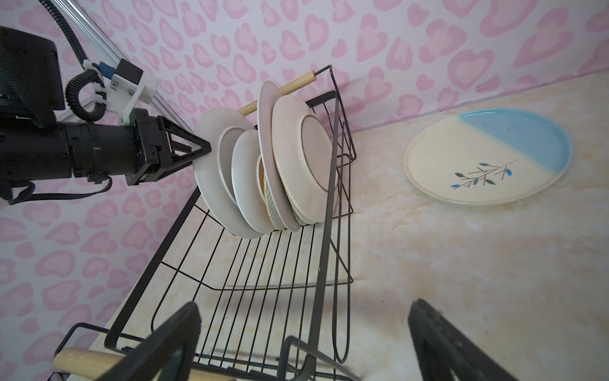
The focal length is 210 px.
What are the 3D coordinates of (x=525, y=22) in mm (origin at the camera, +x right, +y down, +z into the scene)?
(375, -267, 358)

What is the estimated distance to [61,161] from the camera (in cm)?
21.3

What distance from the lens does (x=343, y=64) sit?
50.1 centimetres

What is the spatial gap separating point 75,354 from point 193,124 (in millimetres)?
767

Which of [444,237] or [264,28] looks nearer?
[444,237]

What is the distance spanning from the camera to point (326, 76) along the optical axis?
0.53m

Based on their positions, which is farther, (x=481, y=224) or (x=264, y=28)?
(x=264, y=28)

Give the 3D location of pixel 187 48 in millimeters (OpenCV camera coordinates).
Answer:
(-330, -384, 608)

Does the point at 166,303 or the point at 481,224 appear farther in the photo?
the point at 166,303

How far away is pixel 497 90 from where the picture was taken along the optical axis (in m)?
0.44

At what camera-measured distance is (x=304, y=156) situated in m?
0.32

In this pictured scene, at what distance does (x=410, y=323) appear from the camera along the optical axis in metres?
0.09

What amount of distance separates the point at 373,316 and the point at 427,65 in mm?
466

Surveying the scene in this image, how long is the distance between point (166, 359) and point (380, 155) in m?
0.47

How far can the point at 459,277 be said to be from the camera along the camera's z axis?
0.26 m

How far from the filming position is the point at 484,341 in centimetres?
21.9

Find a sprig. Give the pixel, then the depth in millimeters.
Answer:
(485,173), 324 millimeters

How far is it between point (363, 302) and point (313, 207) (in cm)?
14.5
